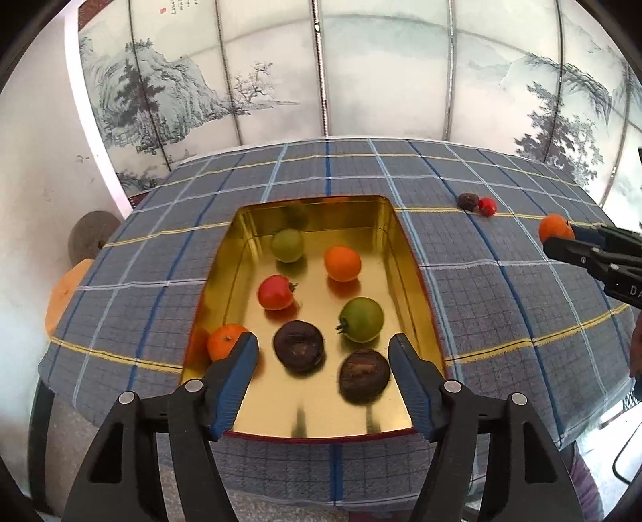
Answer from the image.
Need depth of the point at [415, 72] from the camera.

63.2 cm

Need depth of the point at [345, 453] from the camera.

14.0 cm

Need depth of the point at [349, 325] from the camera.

18.5 cm

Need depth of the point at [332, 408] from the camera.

16.7 cm

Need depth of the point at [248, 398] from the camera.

17.4 cm

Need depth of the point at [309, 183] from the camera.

39.7 cm

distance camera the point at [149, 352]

20.1 cm

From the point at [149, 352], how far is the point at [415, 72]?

105.7 cm

